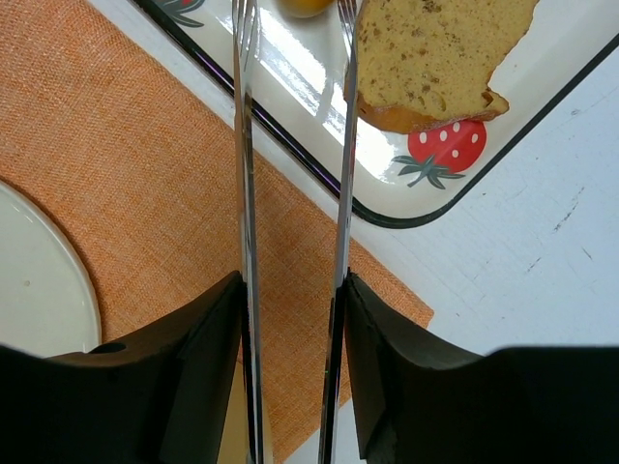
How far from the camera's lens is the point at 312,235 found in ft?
0.743

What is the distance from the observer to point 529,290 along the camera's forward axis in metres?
0.265

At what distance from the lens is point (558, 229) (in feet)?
0.838

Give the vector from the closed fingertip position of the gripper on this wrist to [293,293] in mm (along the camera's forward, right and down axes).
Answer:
(89, -4, 18)

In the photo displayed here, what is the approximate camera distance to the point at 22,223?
0.708ft

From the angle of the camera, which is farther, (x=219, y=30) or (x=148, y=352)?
(x=219, y=30)

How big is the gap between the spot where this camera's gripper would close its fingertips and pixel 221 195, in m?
0.093

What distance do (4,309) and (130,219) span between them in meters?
0.096

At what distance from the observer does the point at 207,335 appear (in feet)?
0.308

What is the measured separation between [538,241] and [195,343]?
0.824 feet

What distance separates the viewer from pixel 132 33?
20.2 centimetres

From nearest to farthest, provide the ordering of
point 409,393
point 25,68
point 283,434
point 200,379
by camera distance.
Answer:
point 409,393 < point 200,379 < point 25,68 < point 283,434

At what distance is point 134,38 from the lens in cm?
20.2

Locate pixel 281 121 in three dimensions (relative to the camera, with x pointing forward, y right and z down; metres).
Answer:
(0.220, -0.016, -0.068)

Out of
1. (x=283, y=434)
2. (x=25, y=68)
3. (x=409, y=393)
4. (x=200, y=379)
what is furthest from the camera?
(x=283, y=434)

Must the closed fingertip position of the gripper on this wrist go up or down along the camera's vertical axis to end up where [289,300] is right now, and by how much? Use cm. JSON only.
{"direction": "down", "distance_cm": 2.3}

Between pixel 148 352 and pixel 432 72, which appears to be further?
pixel 432 72

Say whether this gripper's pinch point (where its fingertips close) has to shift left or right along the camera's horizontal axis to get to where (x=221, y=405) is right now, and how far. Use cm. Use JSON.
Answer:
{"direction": "left", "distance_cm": 2.0}

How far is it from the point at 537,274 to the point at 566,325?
4.9 centimetres

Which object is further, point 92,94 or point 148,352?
point 92,94

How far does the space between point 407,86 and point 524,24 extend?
6.9 cm

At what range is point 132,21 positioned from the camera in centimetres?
20.3

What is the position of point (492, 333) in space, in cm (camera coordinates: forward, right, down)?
(27.0, 13.2, 6.9)

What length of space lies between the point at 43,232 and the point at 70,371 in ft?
0.712

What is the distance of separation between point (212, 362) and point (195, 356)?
0.051ft

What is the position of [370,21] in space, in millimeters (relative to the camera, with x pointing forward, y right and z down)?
(193, 31, -111)

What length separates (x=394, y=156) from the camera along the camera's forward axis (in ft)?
0.763
